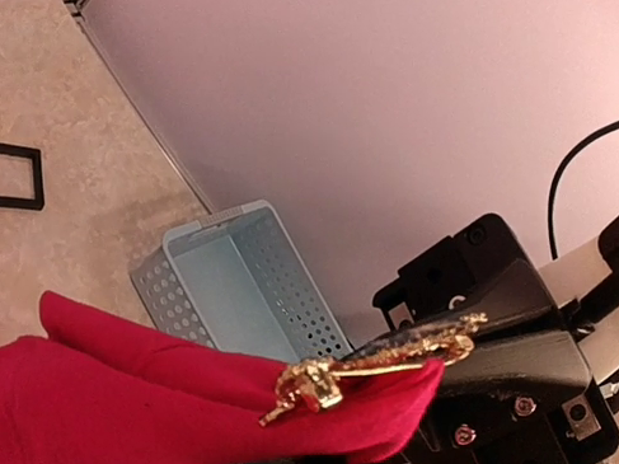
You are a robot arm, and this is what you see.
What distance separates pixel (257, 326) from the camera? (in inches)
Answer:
23.2 inches.
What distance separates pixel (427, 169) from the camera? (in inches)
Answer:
22.1 inches.
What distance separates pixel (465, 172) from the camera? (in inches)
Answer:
21.5 inches.
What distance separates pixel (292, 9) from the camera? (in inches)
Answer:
20.7 inches.
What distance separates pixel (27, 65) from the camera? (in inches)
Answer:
17.6 inches.
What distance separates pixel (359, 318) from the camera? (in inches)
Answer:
27.2 inches.
